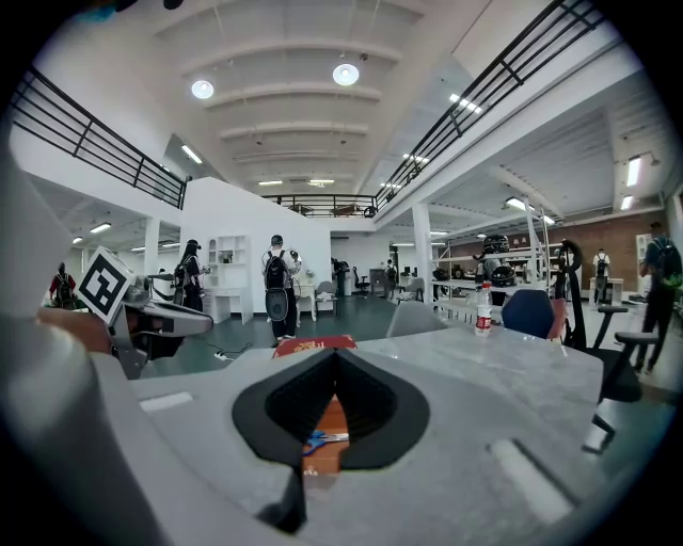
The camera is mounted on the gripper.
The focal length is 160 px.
The point at x=218, y=158 is at a depth of 15.5 ft.
The vector from the point at x=414, y=312 to the point at x=242, y=311 has a length of 10.5 ft.
The distance between the lens and the point at x=426, y=227 is 9.9 ft.
In this photo, of the point at x=242, y=311 and the point at x=377, y=214, the one closer to the camera is the point at x=242, y=311.
Relative to the camera, the point at x=477, y=277 sits at a depth of 7.0 ft.
The camera sees the point at x=446, y=134 at a depth of 6.8 ft.
Seen from the camera, the point at x=414, y=312 lies at a depth of 3.4 ft.
Going straight from the point at x=218, y=158 to the point at x=426, y=227 covers 24.9 ft.
